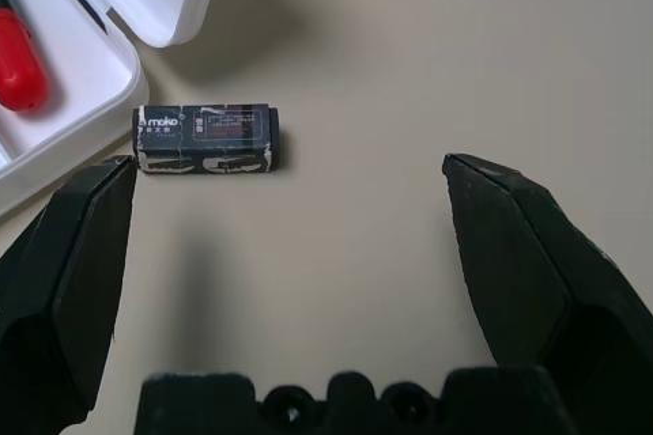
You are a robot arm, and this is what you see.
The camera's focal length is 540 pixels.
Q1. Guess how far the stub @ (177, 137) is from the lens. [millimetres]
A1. 151 millimetres

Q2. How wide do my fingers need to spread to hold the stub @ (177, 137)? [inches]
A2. 0.8 inches

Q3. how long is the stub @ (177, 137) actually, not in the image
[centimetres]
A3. 4.1 centimetres

